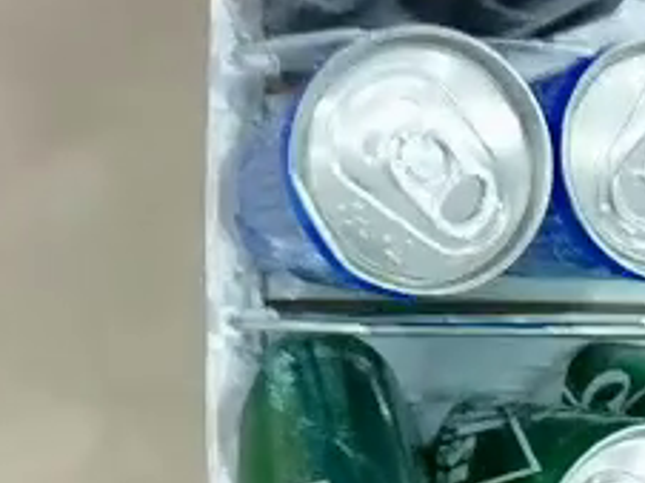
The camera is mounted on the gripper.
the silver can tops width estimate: 0.051 metres.
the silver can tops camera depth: 0.193 metres.
